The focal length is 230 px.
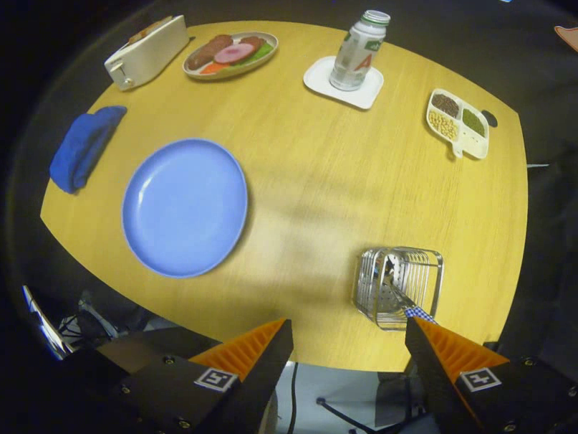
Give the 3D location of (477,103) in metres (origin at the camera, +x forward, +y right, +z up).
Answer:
(0.367, 0.420, 0.338)

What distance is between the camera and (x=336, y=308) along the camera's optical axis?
0.953 feet

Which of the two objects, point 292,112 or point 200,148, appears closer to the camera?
point 200,148

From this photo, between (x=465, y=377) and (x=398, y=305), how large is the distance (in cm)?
26.3

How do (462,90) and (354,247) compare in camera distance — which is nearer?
(354,247)

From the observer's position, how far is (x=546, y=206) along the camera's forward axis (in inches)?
13.35

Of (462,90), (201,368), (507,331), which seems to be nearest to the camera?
(201,368)

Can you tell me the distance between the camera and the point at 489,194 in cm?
32.3

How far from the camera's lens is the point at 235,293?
0.296 meters

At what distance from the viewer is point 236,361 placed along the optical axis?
0.088 metres

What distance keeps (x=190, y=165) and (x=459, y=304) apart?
1.623ft

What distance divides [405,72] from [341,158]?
1.052 feet

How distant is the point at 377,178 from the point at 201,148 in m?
0.266

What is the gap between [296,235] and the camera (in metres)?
0.312

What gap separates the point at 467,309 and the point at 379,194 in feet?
0.903

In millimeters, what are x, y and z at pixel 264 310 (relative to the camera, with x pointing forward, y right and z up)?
(291, -39, -141)

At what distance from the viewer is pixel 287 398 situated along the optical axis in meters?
0.912

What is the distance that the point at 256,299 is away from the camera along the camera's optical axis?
294 millimetres

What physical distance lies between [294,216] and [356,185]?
0.103 m

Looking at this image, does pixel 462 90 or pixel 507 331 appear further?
pixel 462 90

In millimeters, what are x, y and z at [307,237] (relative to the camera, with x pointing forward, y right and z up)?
(312, 24, -30)

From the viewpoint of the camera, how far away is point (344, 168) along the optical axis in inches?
13.02

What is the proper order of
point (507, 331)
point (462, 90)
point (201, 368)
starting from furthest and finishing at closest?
point (462, 90) > point (507, 331) > point (201, 368)
